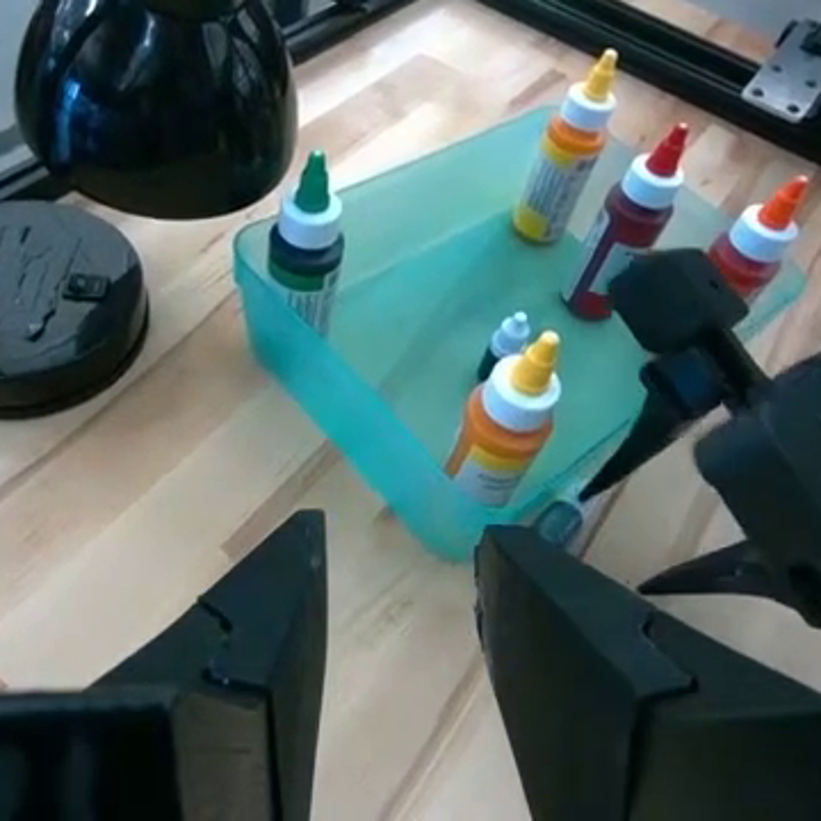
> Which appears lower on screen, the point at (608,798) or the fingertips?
In the photo, the point at (608,798) appears lower than the fingertips.
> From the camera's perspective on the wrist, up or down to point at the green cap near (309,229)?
Direction: up.
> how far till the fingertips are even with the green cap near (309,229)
236 mm more.
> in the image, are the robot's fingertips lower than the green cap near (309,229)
Yes.
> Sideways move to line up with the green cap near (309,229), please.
Maybe 26 mm to the left.
